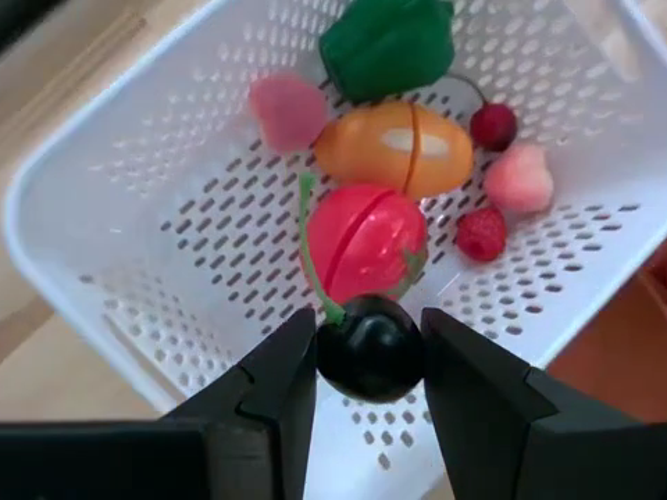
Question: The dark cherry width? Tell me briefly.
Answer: That'd be about 2.3 centimetres.

